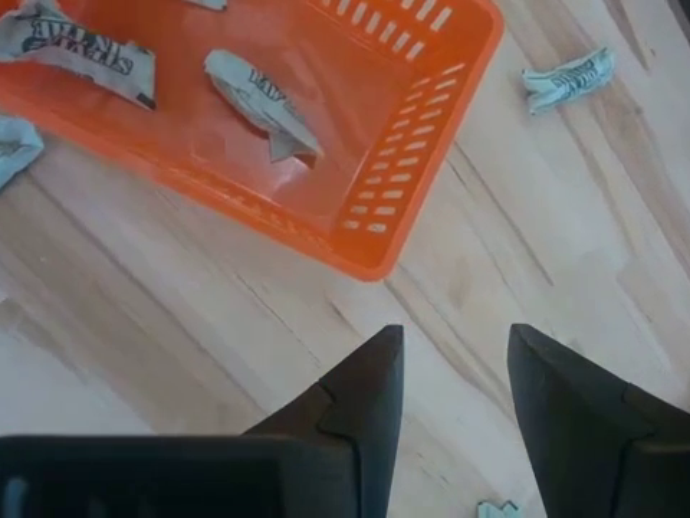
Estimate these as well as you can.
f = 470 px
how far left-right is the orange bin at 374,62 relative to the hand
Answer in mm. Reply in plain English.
29 mm left to line up with the orange bin at 374,62.
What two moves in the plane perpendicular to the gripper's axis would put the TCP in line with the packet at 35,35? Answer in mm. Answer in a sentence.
The in-plane displacement from the gripper axis to the packet at 35,35 amounts to 133 mm left and 72 mm up.
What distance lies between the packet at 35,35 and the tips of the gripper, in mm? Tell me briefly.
Something like 167 mm.
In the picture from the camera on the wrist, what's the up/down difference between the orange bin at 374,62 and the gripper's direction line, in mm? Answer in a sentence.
The orange bin at 374,62 is 66 mm up.
